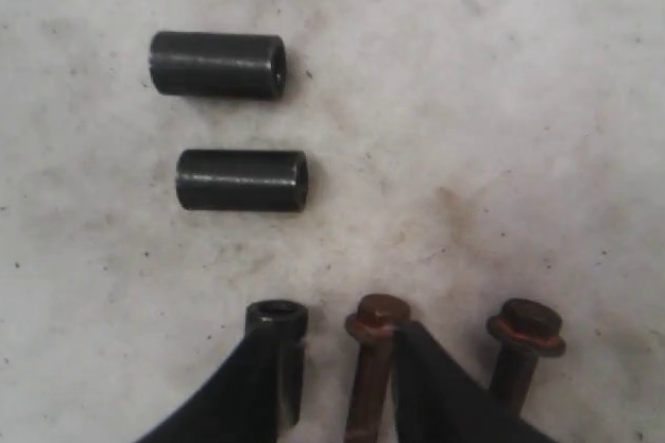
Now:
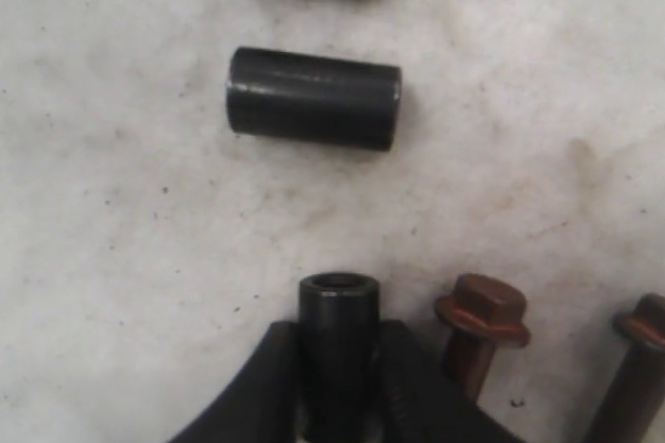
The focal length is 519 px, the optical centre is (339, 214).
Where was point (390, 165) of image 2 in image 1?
[310, 218]
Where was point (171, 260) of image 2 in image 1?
[157, 307]
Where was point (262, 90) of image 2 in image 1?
[204, 179]
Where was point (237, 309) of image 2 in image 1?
[209, 337]
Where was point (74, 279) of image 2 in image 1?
[88, 328]
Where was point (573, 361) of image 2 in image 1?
[467, 354]
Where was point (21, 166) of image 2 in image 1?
[42, 248]
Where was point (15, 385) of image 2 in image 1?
[52, 412]
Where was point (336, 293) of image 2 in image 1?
[272, 319]
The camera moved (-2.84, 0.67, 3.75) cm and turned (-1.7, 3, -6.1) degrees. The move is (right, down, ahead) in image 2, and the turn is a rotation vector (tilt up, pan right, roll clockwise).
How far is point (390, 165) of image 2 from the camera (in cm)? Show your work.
Match in image 1: (310, 218)
Lens distortion: small
Without the rotation = (310, 218) rotated by (1.7, -3, 6.1) degrees = (283, 198)
Shift in x = 283 - 390 = -107 px
Pixels from centre = 283 - 339 = -56 px
Depth = (focal length · move right - pixels from centre · move ahead) / shift = (519 · (-2.84) - (-56) · 3.75) / (-107) = (-1473.96 - (-210)) / (-107) = -1263.96 / (-107) = 11.8 cm
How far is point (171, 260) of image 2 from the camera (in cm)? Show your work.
Match in image 1: (157, 307)
Lens distortion: small
Without the rotation = (157, 307) rotated by (1.7, -3, 6.1) degrees = (119, 271)
Shift in x = 119 - 171 = -52 px
Pixels from centre = 119 - 339 = -220 px
Depth = (focal length · move right - pixels from centre · move ahead) / shift = (519 · (-2.84) - (-220) · 3.75) / (-52) = (-1473.96 - (-825)) / (-52) = -648.96 / (-52) = 12.5 cm
